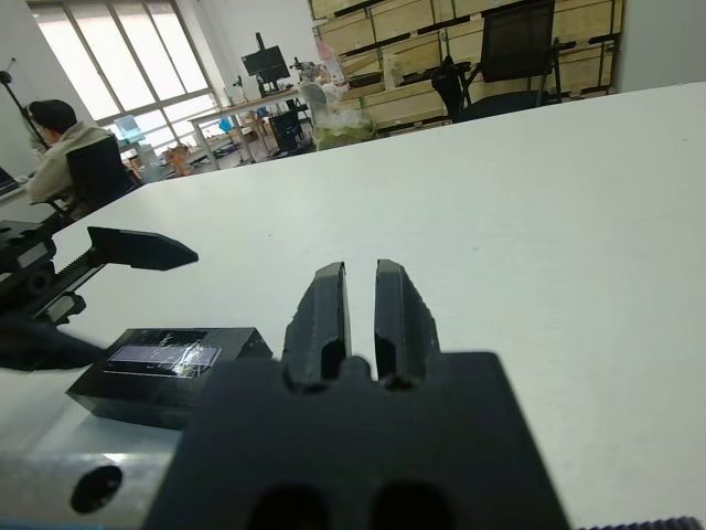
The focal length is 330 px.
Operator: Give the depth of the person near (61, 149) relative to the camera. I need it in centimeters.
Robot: It's roughly 175.8 cm from the lens.
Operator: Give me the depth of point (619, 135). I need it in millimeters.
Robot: The depth is 377 mm.
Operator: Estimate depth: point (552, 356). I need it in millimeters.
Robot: I'd estimate 165 mm.
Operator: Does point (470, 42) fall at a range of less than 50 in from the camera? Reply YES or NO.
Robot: NO
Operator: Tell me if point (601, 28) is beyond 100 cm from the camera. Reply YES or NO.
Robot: YES
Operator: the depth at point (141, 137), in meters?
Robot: Point (141, 137) sits about 3.641 m away.
